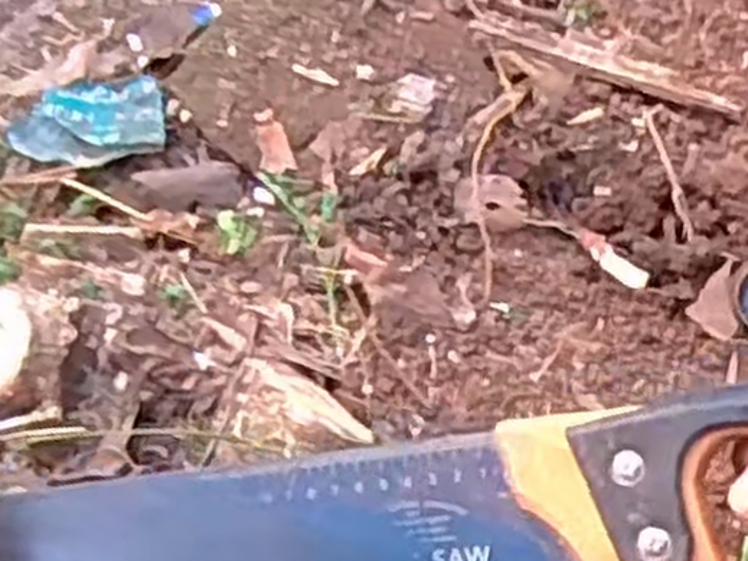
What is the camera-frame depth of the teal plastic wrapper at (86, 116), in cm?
61.5
